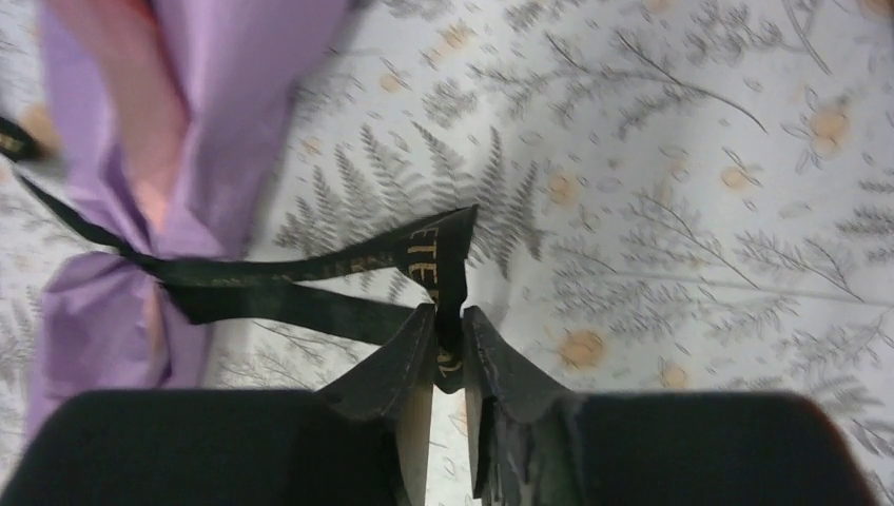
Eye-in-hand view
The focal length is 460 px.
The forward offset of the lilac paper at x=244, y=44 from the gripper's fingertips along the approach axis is 102 mm.
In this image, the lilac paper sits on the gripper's left.
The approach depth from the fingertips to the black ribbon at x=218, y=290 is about 68 mm.
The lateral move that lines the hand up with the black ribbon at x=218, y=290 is 130 mm to the left.
